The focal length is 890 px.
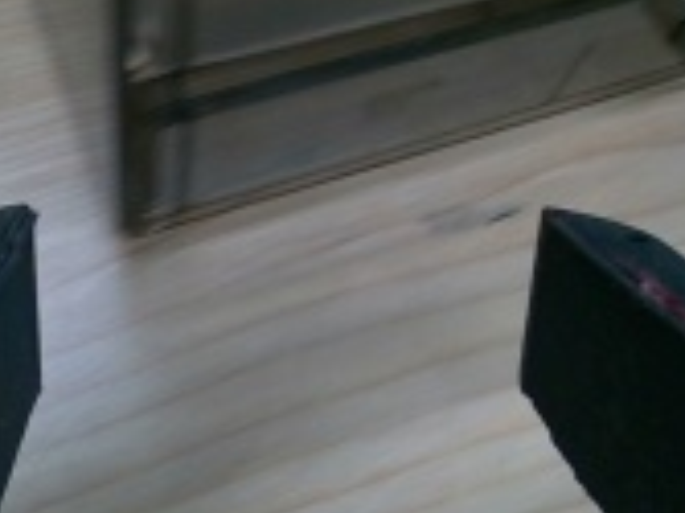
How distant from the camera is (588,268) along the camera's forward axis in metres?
0.10

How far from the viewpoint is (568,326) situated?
10.4cm

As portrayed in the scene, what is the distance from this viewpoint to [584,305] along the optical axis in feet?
0.33

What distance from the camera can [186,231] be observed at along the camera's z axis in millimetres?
195

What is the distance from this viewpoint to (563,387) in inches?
4.18
